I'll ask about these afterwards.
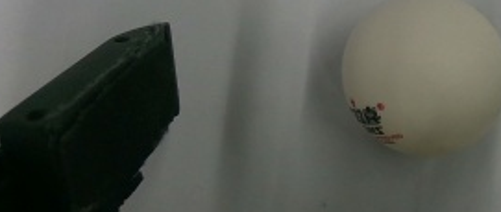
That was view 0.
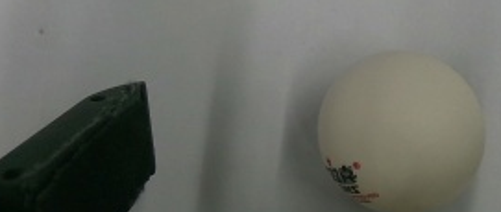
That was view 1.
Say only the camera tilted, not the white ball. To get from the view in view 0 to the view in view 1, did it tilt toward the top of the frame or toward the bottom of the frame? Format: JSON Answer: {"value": "toward the top of the frame"}
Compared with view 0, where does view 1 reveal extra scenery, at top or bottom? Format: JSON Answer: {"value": "top"}
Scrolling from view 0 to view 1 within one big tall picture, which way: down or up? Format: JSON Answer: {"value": "up"}
